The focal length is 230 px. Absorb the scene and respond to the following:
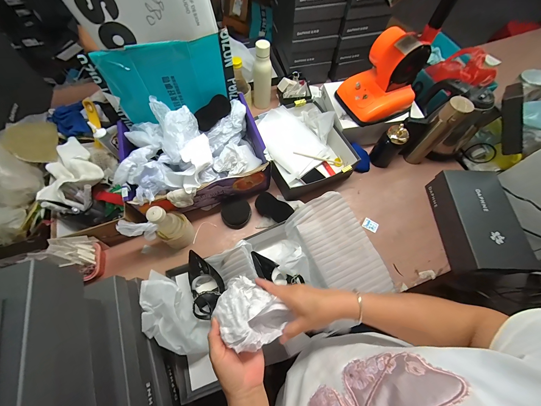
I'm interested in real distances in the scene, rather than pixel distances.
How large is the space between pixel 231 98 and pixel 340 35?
46.6 cm

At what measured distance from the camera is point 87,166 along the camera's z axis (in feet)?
2.173

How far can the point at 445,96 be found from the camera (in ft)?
2.509

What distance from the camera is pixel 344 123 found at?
75.7 centimetres

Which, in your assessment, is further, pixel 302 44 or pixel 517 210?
pixel 302 44

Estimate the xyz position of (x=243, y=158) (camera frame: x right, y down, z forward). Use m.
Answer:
(-0.079, -0.129, 0.671)

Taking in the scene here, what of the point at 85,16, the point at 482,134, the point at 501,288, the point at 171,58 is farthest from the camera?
the point at 482,134

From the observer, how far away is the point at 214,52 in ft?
1.990

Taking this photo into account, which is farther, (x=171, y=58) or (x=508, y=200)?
(x=508, y=200)

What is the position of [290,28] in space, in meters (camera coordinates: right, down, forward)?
(0.069, -0.603, 0.788)

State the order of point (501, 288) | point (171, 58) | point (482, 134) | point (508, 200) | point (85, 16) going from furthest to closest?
point (482, 134) > point (501, 288) > point (508, 200) > point (171, 58) > point (85, 16)

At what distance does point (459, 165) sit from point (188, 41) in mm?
944

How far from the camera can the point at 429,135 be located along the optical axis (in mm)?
722

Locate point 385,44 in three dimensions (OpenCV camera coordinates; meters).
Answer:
(0.330, -0.453, 0.653)

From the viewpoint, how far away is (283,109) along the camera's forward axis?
31.11 inches

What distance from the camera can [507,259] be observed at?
1.940ft

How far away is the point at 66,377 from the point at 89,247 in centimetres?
39.5

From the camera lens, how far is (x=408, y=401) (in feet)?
0.699

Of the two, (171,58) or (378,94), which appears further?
(378,94)

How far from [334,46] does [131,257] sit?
1020 millimetres

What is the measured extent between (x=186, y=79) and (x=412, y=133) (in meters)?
0.717

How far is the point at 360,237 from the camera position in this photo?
1.885 ft

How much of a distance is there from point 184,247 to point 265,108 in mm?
615
